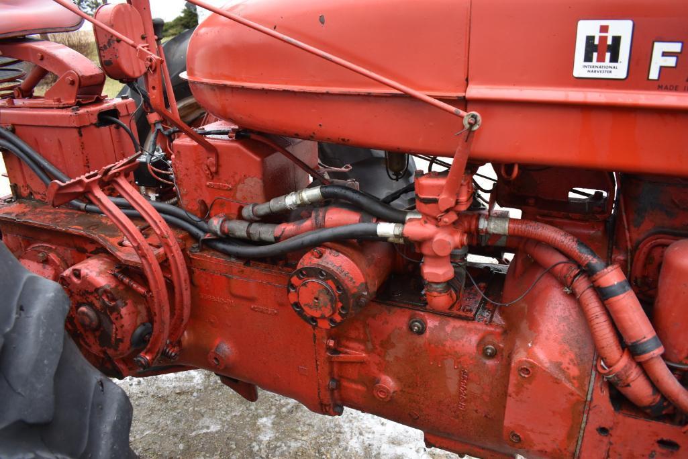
Input: Depth to the wire at <521, 294>, please.
A. 0.96 m B. 1.45 m
Output: B
Input: Depth to the black rubber hose at <284, 244>, please.
A. 2.27 m B. 3.46 m C. 1.49 m D. 0.98 m
Output: C
Input: Depth to the hydraulic hose fitting at <282, 203>, please.
A. 0.39 m B. 1.50 m C. 2.95 m D. 0.77 m
Output: B
Input: Depth to the point at <104, 339>, please.
A. 1.16 m B. 1.63 m C. 0.82 m D. 0.58 m
Output: B
Input: Depth to the point at <643, 141>, please.
A. 1.23 m B. 0.73 m
Output: A
